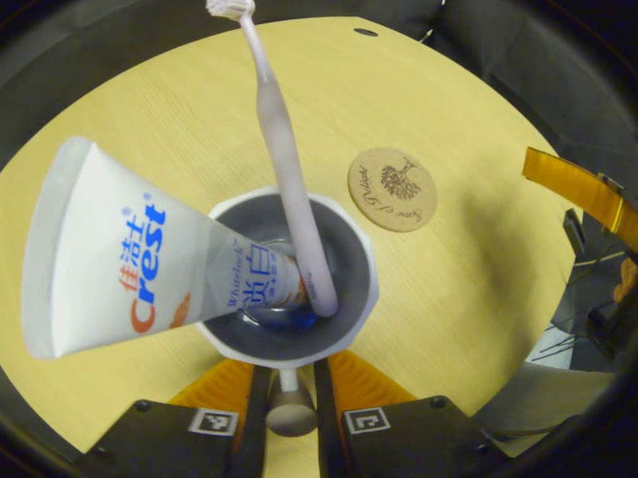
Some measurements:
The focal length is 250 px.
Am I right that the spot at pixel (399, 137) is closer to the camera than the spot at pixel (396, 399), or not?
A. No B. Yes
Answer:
A.
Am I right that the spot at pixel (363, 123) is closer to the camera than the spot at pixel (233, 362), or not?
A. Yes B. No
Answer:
B.
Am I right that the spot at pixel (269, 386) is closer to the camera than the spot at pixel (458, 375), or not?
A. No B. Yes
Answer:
B.
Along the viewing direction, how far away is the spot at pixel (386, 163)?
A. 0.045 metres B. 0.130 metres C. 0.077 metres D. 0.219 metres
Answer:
D.
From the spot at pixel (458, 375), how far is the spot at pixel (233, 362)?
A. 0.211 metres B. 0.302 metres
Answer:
A.
